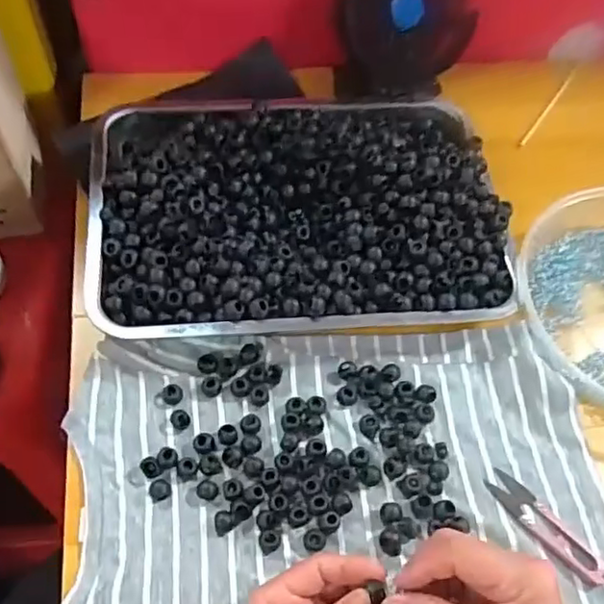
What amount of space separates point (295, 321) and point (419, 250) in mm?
116

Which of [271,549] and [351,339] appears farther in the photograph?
[351,339]

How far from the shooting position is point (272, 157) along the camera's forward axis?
1.897ft

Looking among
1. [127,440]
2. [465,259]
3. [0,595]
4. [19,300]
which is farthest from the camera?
[0,595]

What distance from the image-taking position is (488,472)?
46.2 centimetres

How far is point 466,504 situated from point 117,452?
0.258m

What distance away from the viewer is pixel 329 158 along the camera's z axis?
0.562 m

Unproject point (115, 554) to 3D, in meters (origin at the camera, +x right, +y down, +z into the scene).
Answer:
(-0.128, 0.173, 0.414)

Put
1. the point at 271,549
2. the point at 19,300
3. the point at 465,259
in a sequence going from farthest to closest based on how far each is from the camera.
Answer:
1. the point at 19,300
2. the point at 465,259
3. the point at 271,549

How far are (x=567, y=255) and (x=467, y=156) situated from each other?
0.409 ft

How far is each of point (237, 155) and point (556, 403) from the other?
333 millimetres

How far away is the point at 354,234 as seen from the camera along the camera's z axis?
0.527 metres

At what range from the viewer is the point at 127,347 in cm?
49.8

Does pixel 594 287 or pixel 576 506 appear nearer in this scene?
pixel 576 506

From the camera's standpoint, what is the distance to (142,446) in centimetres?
45.9

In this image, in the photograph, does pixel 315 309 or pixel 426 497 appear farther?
pixel 315 309

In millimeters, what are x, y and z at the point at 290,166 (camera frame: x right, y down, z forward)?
(-10, -116, 581)

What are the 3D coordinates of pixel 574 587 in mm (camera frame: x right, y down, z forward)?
(188, 197, 415)

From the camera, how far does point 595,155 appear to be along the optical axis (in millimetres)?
679

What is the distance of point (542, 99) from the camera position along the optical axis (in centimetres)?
69.7

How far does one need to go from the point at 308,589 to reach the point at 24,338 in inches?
16.27

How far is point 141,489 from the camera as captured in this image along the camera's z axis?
0.441 m

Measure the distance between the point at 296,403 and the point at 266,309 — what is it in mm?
75
